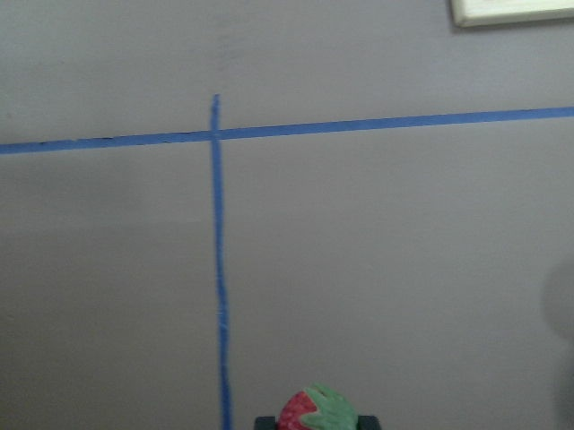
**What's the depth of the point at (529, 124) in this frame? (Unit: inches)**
It's roughly 16.1 in from the lens.

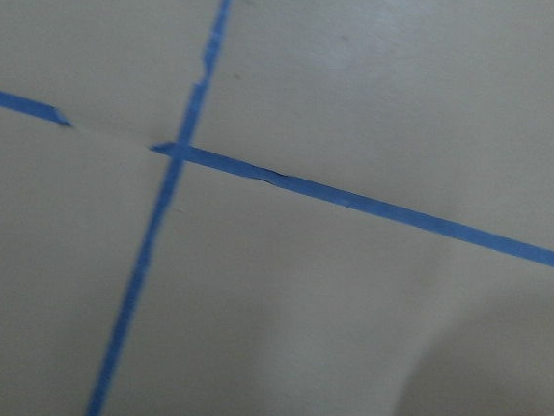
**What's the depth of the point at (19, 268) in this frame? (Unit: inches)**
It's roughly 11.2 in from the lens.

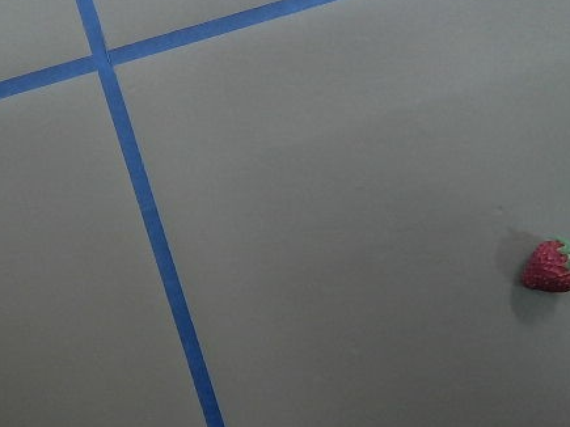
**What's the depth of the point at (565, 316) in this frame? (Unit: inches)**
It's roughly 15.4 in from the lens.

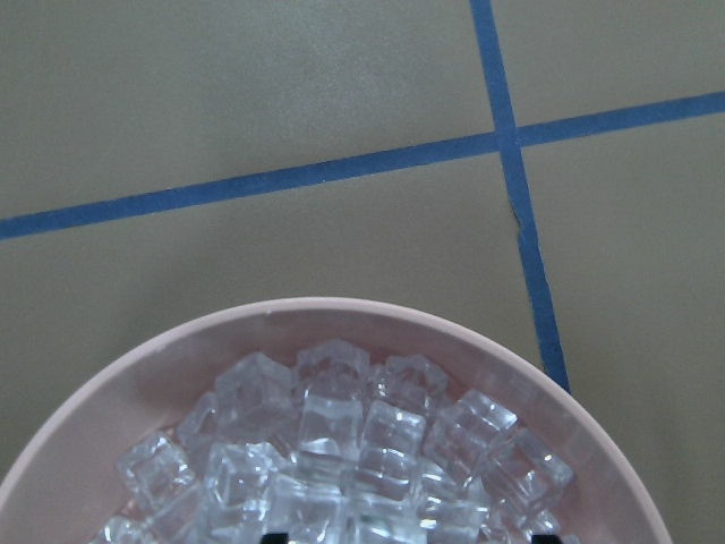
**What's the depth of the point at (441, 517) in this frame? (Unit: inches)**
It's roughly 7.1 in from the lens.

